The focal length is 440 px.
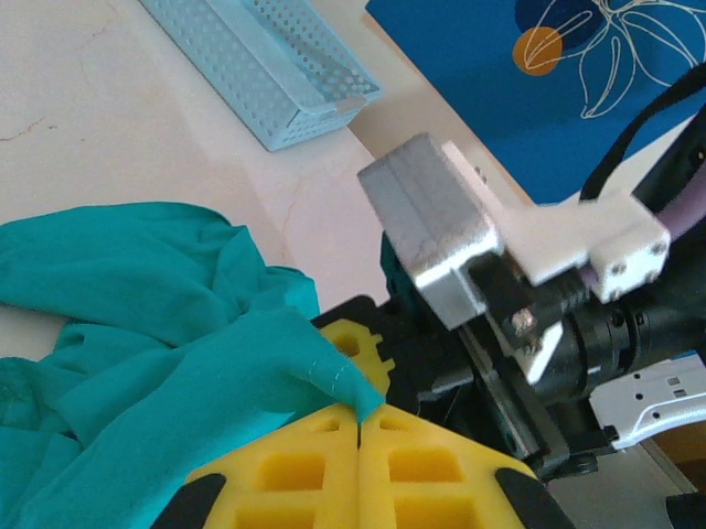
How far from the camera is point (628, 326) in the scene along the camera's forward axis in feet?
0.547

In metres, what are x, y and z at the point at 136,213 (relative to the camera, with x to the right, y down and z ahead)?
(-0.191, -0.045, 0.380)

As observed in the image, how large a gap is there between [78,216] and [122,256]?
0.058 metres

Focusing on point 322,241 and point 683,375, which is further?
point 322,241

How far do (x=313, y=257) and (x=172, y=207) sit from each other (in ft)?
0.526

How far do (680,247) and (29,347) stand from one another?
0.361 metres

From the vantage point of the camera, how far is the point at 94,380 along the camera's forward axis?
0.813ft

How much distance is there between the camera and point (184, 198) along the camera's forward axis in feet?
1.408

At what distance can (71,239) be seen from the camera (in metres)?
0.323

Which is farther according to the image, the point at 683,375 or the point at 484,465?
the point at 683,375

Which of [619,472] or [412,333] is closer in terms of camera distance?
[412,333]

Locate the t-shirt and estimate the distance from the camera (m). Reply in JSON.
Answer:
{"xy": [145, 299], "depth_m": 0.291}

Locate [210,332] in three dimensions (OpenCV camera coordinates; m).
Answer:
(-0.097, 0.046, 0.294)

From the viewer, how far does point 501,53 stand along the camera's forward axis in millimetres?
593

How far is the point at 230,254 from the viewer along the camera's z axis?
0.370m

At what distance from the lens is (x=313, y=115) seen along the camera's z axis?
0.515 metres

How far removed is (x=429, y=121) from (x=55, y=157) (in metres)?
0.504

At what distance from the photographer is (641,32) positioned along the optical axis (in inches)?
20.31
